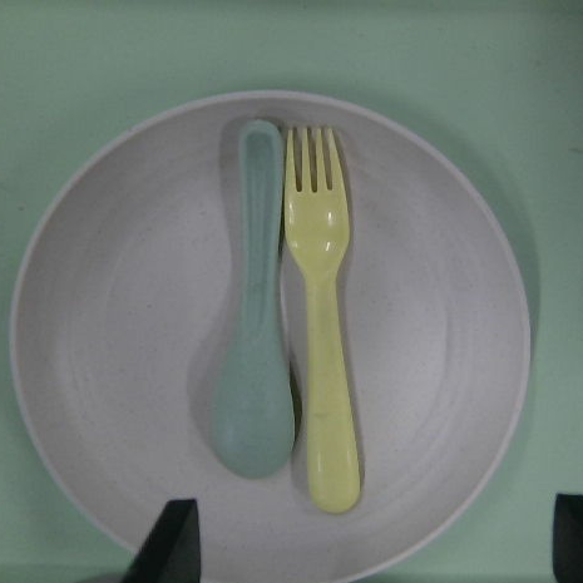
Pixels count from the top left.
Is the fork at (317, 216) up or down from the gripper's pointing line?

Up

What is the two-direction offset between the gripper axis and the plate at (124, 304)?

Left 97 mm / up 49 mm

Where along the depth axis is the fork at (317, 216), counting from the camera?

228 mm

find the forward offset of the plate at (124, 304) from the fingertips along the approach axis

83 mm

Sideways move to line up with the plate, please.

Left 97 mm

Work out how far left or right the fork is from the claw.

Left 17 mm

